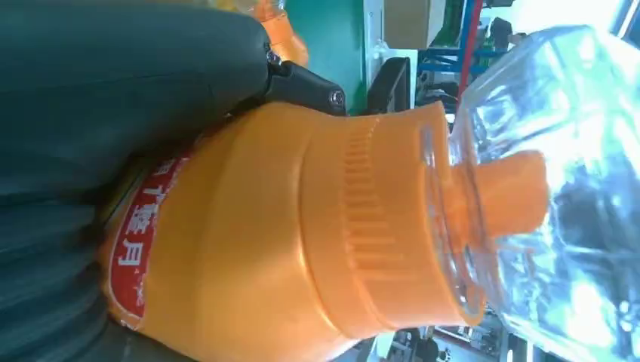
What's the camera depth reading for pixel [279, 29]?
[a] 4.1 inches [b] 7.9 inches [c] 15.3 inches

[c] 15.3 inches

